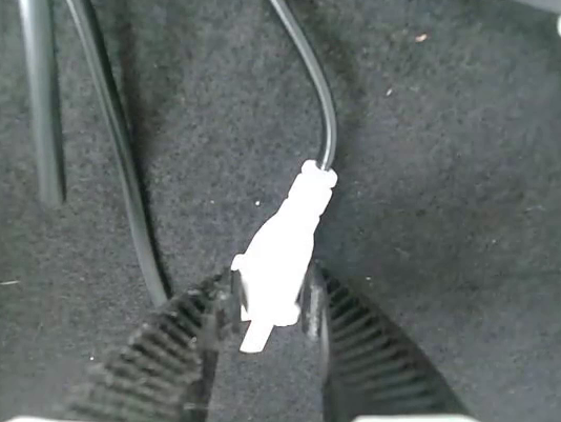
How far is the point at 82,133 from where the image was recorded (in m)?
0.117

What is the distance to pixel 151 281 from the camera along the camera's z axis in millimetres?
133

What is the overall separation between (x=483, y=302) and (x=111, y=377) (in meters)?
0.101

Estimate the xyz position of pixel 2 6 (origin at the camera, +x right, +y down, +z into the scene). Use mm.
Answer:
(-61, -45, 104)

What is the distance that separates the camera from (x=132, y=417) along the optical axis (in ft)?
0.267

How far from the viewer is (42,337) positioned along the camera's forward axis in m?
0.145

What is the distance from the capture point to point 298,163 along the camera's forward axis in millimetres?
119

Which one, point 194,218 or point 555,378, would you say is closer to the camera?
point 194,218

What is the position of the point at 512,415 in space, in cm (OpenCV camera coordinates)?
(7.5, 6.6, 15.4)

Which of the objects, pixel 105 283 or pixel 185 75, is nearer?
pixel 185 75

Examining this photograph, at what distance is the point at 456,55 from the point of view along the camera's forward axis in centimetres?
10.7

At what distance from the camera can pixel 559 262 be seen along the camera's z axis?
130mm

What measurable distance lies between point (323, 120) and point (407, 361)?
0.186 ft

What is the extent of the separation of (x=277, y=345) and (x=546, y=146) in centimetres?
9.0

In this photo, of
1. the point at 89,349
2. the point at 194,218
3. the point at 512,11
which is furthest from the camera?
the point at 89,349

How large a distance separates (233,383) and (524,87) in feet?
0.381

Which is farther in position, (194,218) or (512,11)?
(194,218)

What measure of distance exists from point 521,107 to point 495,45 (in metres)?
0.016

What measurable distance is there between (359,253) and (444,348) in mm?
43

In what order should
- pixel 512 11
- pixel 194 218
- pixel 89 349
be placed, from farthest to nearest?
pixel 89 349
pixel 194 218
pixel 512 11

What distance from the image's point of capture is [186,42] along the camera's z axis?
0.107 metres

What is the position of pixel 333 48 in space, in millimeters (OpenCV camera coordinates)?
(12, -36, 107)

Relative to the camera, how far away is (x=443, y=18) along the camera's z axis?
0.104m
